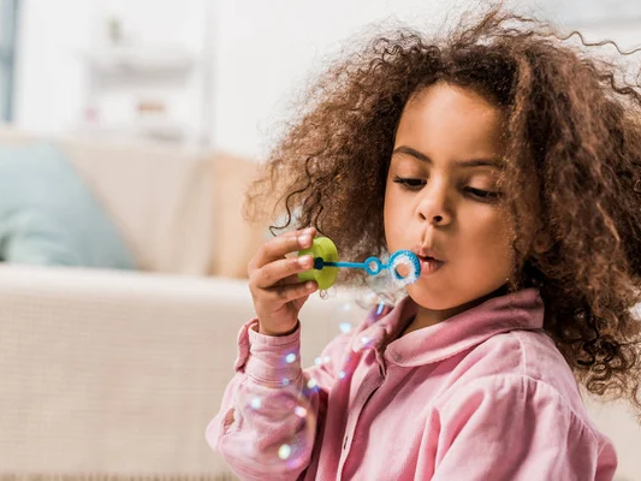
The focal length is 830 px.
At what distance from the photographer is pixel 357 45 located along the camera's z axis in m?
0.85

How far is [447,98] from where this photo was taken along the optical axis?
0.71m

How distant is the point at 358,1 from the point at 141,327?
1.96 meters

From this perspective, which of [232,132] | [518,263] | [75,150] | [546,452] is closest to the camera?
[546,452]

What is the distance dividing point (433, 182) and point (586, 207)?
121 mm

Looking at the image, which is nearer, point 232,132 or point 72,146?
point 72,146

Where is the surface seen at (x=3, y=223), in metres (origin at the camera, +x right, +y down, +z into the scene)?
(-0.66, -0.04, 1.73)

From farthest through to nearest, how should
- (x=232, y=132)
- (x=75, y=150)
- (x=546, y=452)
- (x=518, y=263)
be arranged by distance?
(x=232, y=132), (x=75, y=150), (x=518, y=263), (x=546, y=452)

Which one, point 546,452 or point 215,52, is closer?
point 546,452

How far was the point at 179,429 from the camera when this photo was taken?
1.21m

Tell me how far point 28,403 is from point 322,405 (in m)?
0.53

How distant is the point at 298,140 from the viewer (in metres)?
0.86

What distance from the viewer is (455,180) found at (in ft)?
2.20

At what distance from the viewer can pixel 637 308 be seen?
2.61 ft

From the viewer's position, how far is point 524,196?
0.65 m

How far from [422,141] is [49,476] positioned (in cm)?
77

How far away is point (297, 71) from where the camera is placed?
2.59 metres

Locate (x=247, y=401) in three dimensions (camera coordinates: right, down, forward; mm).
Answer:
(-67, 146, 753)

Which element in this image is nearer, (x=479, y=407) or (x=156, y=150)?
(x=479, y=407)

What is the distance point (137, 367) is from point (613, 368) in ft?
2.27

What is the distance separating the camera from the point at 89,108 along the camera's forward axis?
351 centimetres

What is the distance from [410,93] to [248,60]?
2625mm

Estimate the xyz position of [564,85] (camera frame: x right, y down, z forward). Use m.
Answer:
(0.19, -0.12, 0.66)
